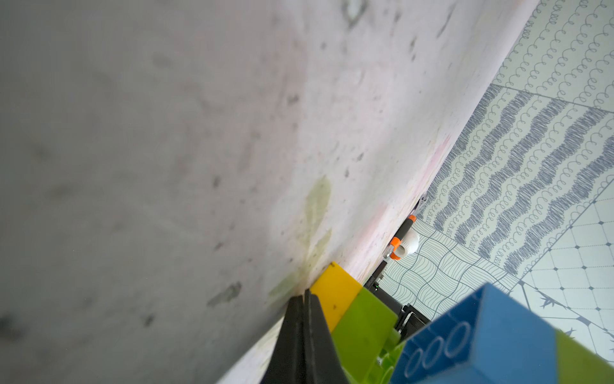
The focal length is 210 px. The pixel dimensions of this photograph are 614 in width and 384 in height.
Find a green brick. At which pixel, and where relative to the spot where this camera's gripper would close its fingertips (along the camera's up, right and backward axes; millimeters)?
(362, 329), offset (-10, 27, -3)

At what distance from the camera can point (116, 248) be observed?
27mm

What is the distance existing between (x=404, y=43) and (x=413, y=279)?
749mm

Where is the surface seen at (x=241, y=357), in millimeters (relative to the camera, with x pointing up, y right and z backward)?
(-59, -23, -80)

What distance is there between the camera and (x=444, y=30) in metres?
0.081

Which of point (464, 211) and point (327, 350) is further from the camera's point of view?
point (464, 211)

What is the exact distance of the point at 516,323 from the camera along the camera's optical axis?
0.217 ft

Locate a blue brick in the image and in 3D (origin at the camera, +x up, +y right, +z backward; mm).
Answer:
[481,335], at (-40, 52, -62)

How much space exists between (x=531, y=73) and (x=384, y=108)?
650 mm

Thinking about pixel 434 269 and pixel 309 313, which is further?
pixel 434 269

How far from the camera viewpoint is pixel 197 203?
33 millimetres

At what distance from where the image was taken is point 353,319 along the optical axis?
10.0cm

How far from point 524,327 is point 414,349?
4.7 cm

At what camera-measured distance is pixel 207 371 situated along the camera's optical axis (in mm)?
64

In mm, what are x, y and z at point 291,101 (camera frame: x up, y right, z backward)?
(14, -2, -38)

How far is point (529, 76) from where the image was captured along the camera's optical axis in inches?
18.48

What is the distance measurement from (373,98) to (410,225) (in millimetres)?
410

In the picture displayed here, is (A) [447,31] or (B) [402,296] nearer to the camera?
(A) [447,31]

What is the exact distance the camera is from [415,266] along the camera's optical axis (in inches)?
26.00

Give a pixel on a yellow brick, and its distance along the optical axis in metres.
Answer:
(335, 296), 0.106 metres
